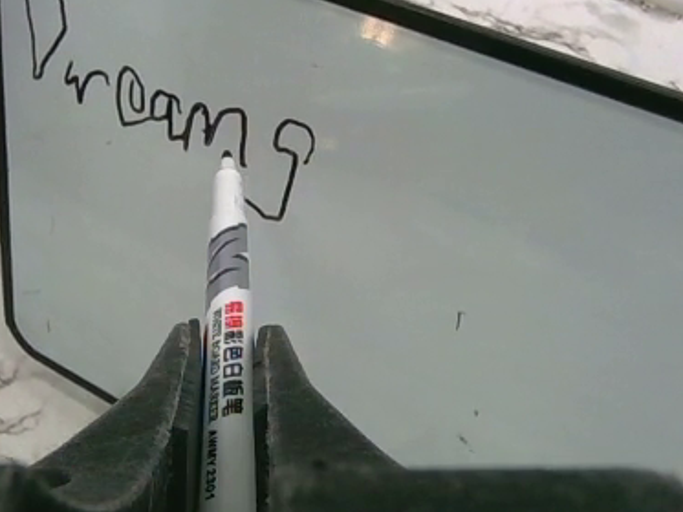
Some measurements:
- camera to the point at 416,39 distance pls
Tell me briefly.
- The point at 416,39 lies at roughly 19.0 cm from the camera.
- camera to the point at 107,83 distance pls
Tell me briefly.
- The point at 107,83 lies at roughly 23.5 cm from the camera.
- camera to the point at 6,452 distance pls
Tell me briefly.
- The point at 6,452 lies at roughly 31.9 cm from the camera.
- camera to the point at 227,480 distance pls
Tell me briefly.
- The point at 227,480 lies at roughly 10.3 cm from the camera.
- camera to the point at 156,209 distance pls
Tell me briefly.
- The point at 156,209 lies at roughly 25.3 cm from the camera.
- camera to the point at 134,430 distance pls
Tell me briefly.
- The point at 134,430 lies at roughly 9.1 cm from the camera.
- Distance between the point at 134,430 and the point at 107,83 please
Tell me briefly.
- The point at 134,430 and the point at 107,83 sit about 17.4 cm from each other.
